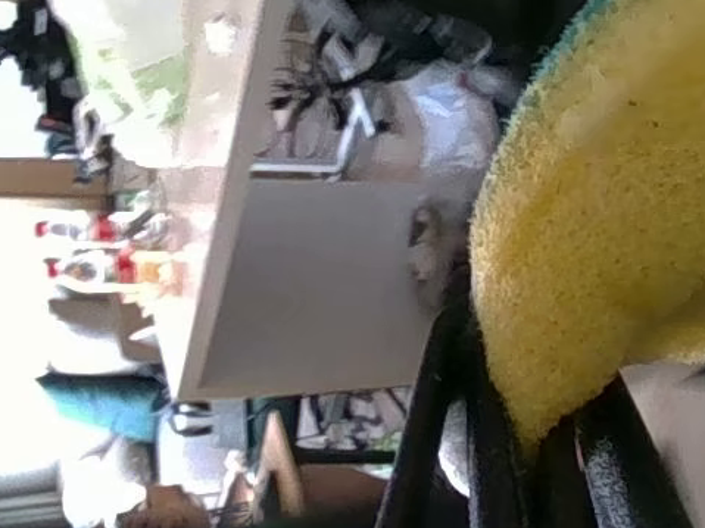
From where this photo was taken, how far away is the spot at pixel (214, 80) in m? Maybe 1.39 m.
Where along the depth axis is the spot at pixel (246, 88), counting from the camera in m? Around 1.29 m.
Taking the spot at pixel (97, 269) as the reference, how far behind it is the spot at pixel (33, 21) in depth in m? It's 0.66 m deeper.
Checking: how far is the spot at pixel (280, 325) from my camera right now in m? It's 1.82 m away.
Let me know the depth of the spot at pixel (44, 483). Give it in m. Looks like 4.17 m.
